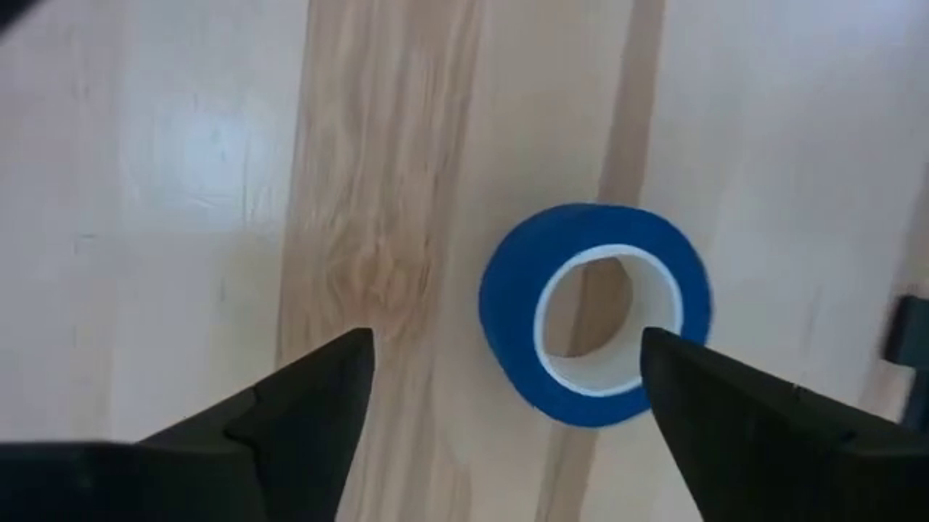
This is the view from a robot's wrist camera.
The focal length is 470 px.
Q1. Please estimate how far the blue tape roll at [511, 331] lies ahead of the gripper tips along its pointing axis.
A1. approx. 1.7 centimeters

